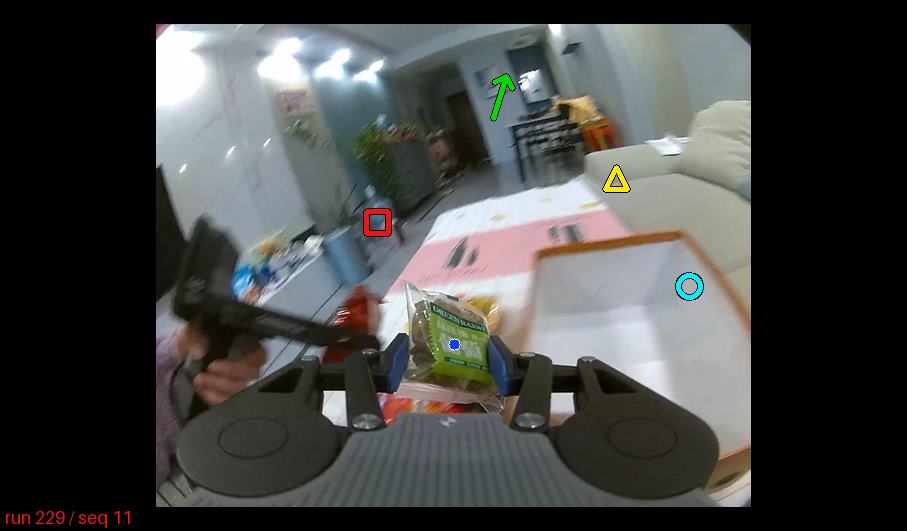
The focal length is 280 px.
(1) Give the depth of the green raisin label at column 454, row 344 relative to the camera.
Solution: 0.13 m
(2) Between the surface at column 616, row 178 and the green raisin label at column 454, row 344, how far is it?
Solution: 1.10 m
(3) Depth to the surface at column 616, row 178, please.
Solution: 0.91 m
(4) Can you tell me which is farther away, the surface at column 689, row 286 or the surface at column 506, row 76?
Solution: the surface at column 506, row 76
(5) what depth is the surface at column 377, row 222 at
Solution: 2.78 m
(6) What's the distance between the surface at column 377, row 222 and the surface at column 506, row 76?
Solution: 3.68 m
